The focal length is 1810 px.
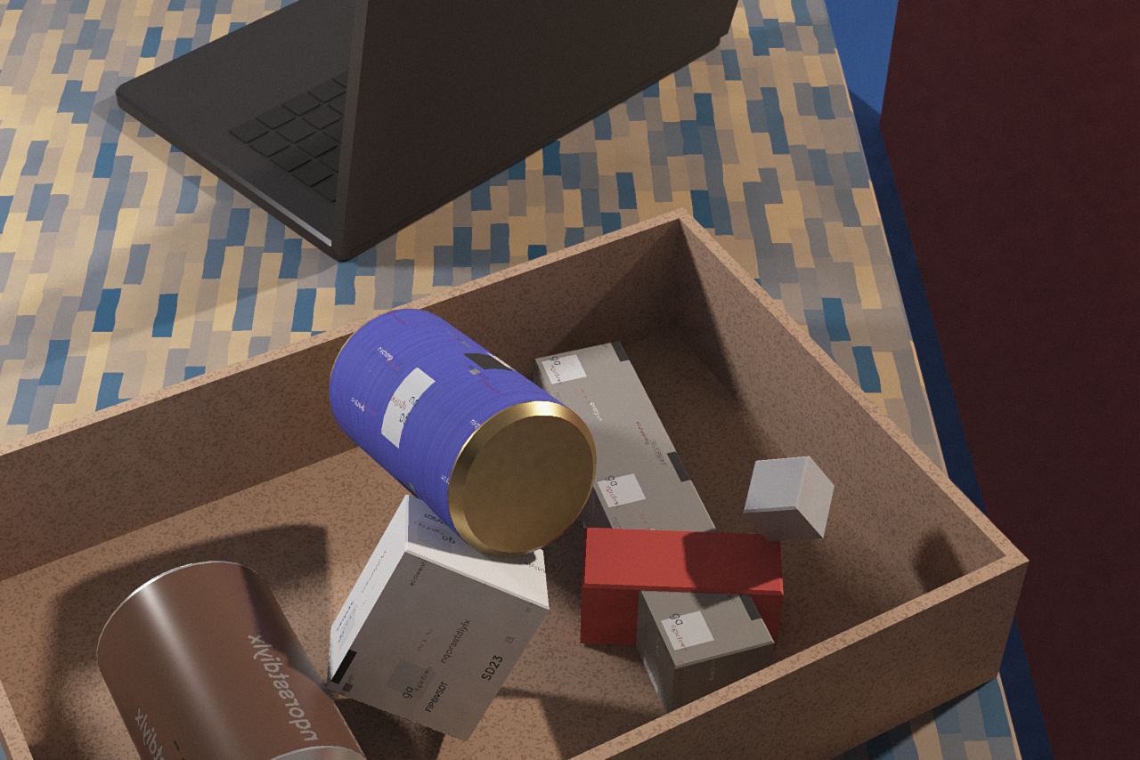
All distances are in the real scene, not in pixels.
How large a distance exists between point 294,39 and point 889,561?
51.8 centimetres

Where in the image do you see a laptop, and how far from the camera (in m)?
[405, 98], 0.900 m

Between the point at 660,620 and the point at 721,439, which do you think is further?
the point at 721,439

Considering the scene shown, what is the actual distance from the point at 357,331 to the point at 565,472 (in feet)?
0.41

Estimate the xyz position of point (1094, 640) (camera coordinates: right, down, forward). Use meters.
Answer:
(0.497, 0.247, 1.718)

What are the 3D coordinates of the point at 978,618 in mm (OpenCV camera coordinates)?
(164, 96, 729)

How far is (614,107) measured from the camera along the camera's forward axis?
1076 millimetres

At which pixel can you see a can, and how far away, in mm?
(463, 432), 691 mm

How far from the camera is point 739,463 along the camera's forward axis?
0.86 meters

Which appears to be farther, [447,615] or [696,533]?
[696,533]

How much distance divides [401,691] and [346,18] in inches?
21.33

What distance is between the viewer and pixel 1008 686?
1919 mm

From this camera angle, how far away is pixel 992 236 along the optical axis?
2051 millimetres

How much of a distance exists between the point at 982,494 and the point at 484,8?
4.477 feet

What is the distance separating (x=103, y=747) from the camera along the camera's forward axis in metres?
0.74

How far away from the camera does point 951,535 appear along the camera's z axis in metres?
0.75

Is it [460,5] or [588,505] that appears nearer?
[588,505]

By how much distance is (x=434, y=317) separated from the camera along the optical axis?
30.85 inches

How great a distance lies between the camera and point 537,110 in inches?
39.74
